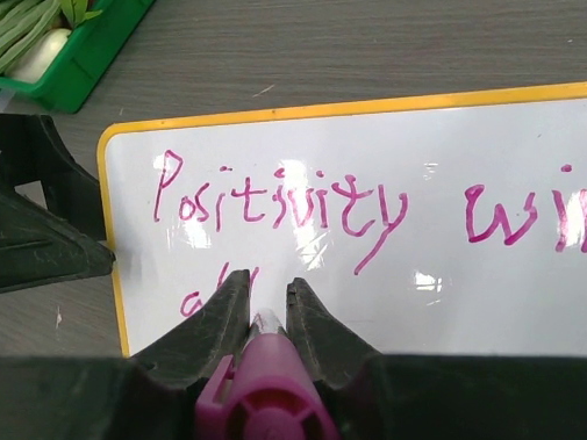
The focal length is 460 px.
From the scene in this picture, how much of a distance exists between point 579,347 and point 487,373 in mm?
178

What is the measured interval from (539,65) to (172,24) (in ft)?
1.356

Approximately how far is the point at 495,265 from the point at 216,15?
0.461 meters

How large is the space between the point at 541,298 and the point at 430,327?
4.6 cm

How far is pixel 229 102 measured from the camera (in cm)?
45.5

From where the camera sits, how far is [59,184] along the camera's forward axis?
1.096 ft

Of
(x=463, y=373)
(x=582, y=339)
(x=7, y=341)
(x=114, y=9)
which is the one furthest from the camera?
(x=114, y=9)

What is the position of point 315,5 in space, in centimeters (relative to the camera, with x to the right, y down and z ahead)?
(2.2, -22.0, 47.1)

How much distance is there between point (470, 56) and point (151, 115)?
32.2 cm

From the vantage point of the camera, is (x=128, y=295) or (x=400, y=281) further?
(x=128, y=295)

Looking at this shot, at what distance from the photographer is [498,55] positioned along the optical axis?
361 millimetres

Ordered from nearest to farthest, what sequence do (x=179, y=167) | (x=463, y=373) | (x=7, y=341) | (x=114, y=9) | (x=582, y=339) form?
(x=463, y=373)
(x=582, y=339)
(x=179, y=167)
(x=7, y=341)
(x=114, y=9)

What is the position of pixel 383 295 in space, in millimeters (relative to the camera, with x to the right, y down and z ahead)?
(41, 35, 211)

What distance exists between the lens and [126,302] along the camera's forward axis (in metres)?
0.289

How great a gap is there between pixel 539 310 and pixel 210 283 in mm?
162

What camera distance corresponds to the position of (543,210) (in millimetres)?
177

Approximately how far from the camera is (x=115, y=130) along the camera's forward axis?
0.882 ft

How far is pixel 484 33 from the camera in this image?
37.5 cm

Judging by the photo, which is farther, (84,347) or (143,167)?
(84,347)

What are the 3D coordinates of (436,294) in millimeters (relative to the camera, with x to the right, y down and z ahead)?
(62, 33, 200)

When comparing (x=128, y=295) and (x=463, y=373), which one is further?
(x=128, y=295)

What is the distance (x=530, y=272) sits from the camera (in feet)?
0.597

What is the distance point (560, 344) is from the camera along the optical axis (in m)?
0.181
